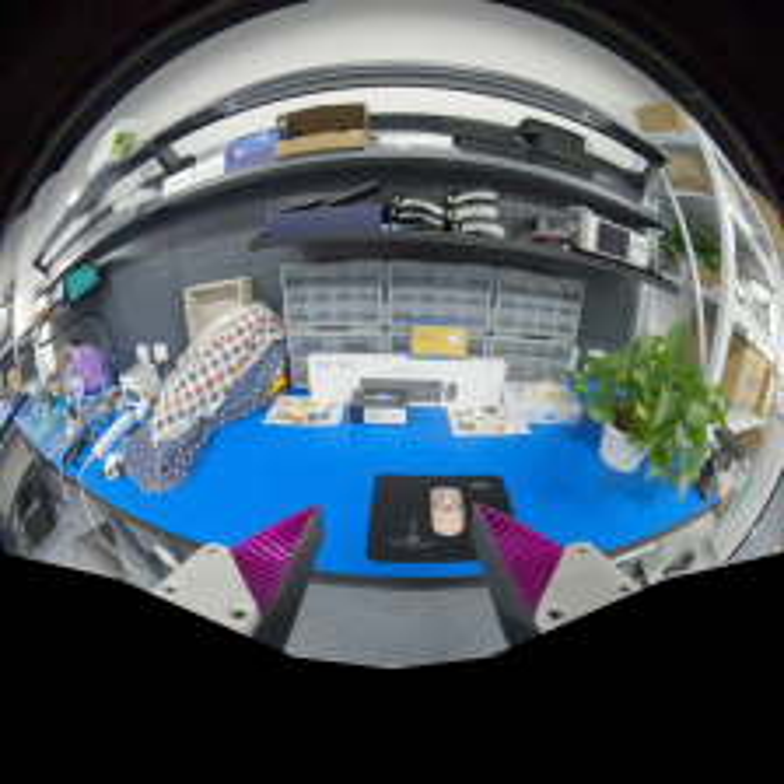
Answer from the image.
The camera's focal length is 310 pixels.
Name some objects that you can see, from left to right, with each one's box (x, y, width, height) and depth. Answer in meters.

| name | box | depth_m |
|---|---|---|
| patterned cloth | [122, 340, 165, 154] | 0.553 |
| patterned cloth | [150, 301, 134, 143] | 0.732 |
| woven storage basket | [186, 276, 66, 67] | 0.953 |
| sticker sheet | [262, 396, 81, 31] | 0.834 |
| small black box | [350, 388, 60, 36] | 0.768 |
| black mouse pad | [368, 476, 146, 88] | 0.483 |
| yellow box | [410, 322, 59, 35] | 0.774 |
| pink computer mouse | [430, 486, 36, 50] | 0.502 |
| sticker sheet | [448, 406, 80, 32] | 0.791 |

